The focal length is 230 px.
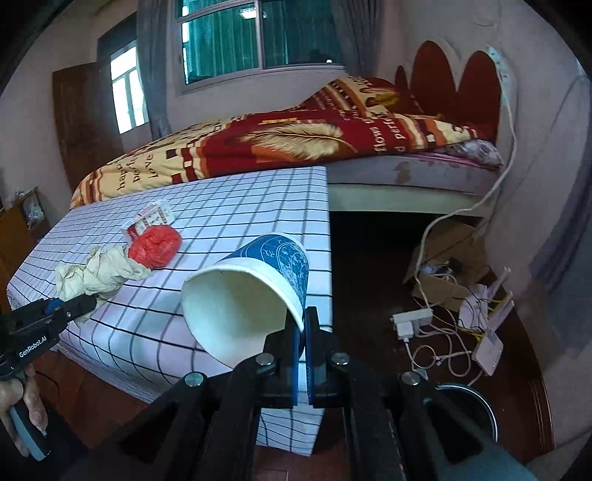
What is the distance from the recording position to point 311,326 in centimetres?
10.3

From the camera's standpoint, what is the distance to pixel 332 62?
1.483m

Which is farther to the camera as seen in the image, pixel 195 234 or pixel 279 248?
pixel 195 234

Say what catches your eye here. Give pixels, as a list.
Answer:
- blue paper cup [259,281]

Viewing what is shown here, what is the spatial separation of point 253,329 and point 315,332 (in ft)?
0.183

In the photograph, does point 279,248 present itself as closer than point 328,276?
Yes

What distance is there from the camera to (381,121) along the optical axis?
22.96 inches

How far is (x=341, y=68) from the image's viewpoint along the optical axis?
4.818ft

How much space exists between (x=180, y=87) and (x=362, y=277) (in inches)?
91.59

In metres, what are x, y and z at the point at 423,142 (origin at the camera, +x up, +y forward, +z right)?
(0.342, 0.551, 0.378)

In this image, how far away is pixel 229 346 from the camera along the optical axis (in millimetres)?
130

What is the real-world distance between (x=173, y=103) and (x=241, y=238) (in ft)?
7.473

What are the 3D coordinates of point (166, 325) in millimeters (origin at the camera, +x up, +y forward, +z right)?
(-79, 215, -148)

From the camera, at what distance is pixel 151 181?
2.094 feet

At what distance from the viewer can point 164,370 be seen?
0.611 feet

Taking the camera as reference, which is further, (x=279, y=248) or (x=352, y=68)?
(x=352, y=68)

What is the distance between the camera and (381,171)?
24.41 inches

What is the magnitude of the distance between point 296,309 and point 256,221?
29.1cm
